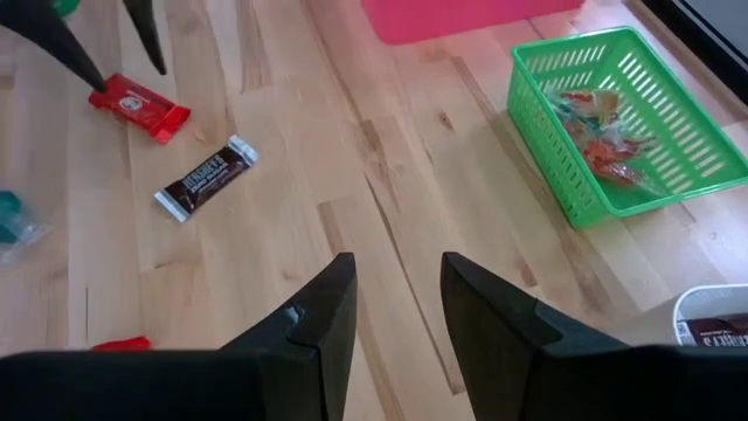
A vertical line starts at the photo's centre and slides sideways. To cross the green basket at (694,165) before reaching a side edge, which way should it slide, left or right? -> right
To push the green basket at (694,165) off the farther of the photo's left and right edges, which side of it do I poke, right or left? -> right
